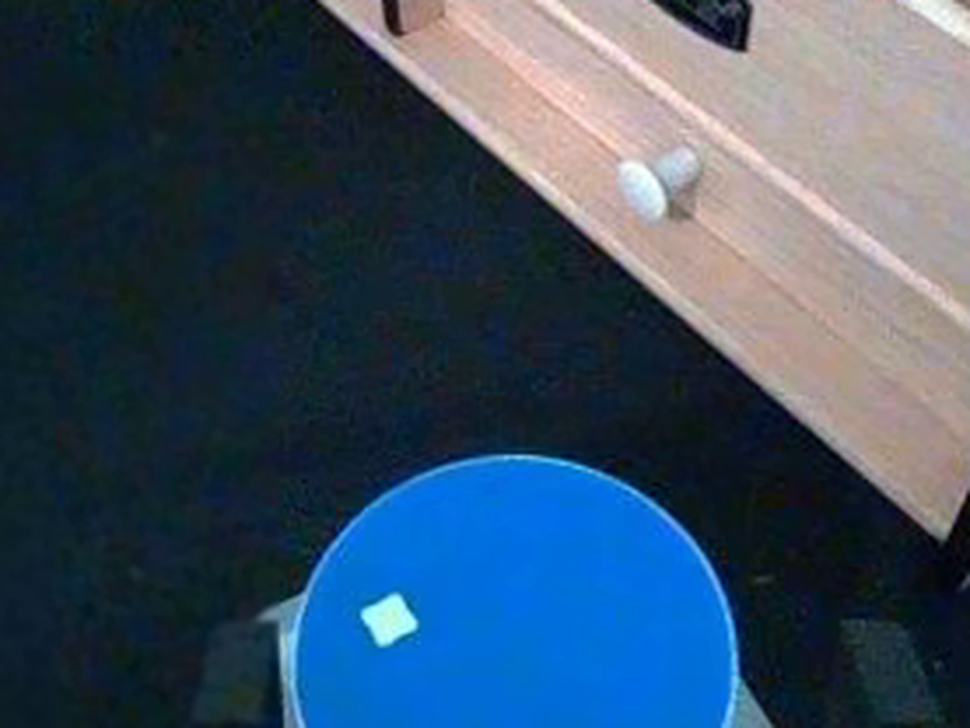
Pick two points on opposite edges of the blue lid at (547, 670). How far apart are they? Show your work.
Real size ≈ 5.3 cm
Endpoints: (295, 670), (737, 670)
Size in the image = 737 - 295 = 442 px
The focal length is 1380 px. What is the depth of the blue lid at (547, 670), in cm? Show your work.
Depth = focal length · real size / size in the image = 1380 · 5.3 / 442 = 16.5 cm
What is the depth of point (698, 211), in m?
0.270
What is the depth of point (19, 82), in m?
0.317
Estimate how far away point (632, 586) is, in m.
0.171
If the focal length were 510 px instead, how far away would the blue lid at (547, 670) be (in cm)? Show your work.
Depth = focal length · real size / size in the image = 510 · 5.3 / 442 = 6.1 cm
